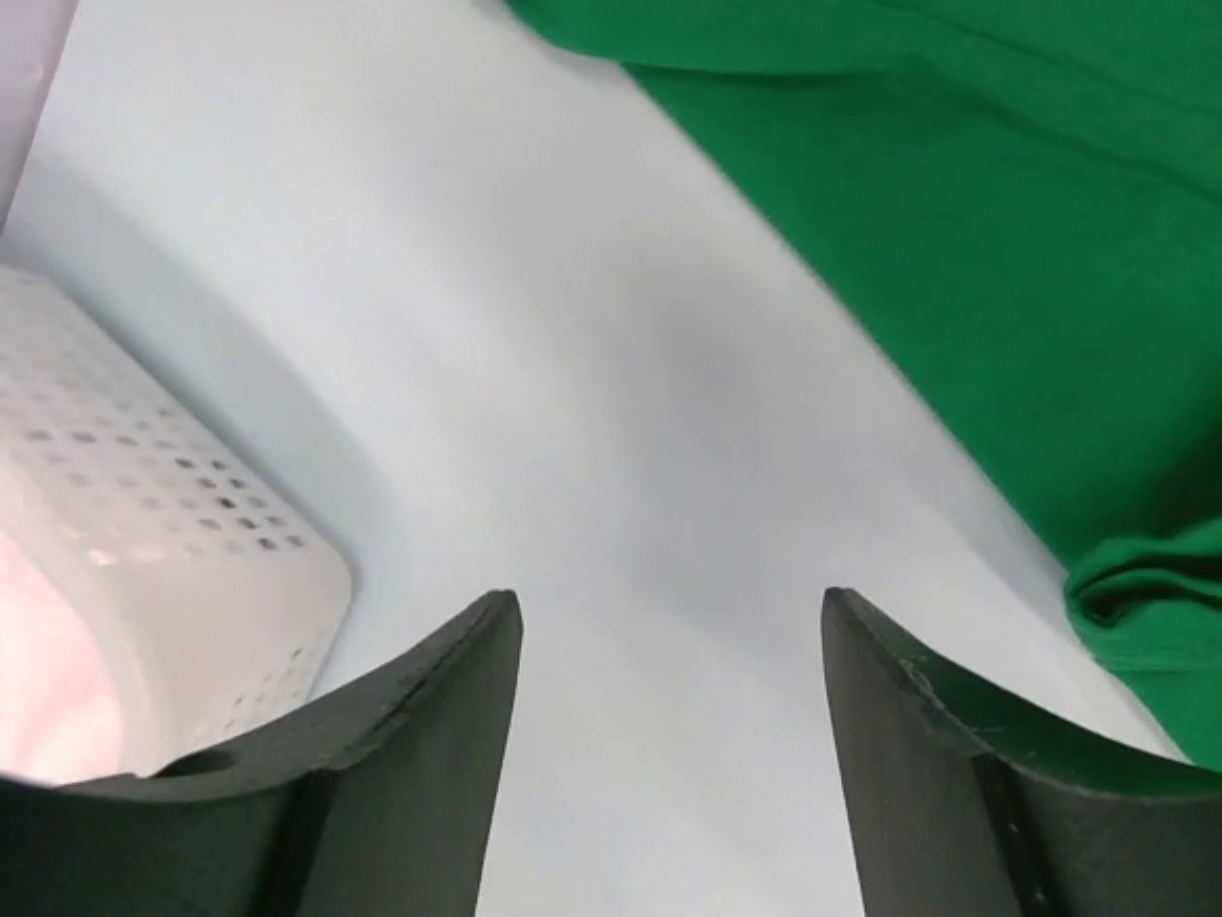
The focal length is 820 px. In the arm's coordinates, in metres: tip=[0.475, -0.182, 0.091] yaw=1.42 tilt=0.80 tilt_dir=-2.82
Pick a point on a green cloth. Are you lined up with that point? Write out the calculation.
Green cloth: pixel (1071, 205)
Where the gripper would land if lowered vertically: (796, 521)
Error right in the image ~ 0.061 m
Error up in the image ~ 0.073 m
Image right, in the arm's axes = (cos(yaw), sin(yaw)) = (cos(1.42), sin(1.42)) = (0.150, 0.989)
Image up, in the arm's axes = (-sin(yaw), cos(yaw)) = (-0.989, 0.150)
Move = error right * image right + error up * image up = 0.061 * (0.150, 0.989) + 0.073 * (-0.989, 0.150) = (-0.063, 0.071) m
Goal = tip + move = (0.475, -0.182) + (-0.063, 0.071) = (0.412, -0.111) m
Length of the move = sqrt((-0.063)**2 + 0.071**2) = 0.095 m
Lined up (within 0.02 m)? 0.095 >= 0.02, so no
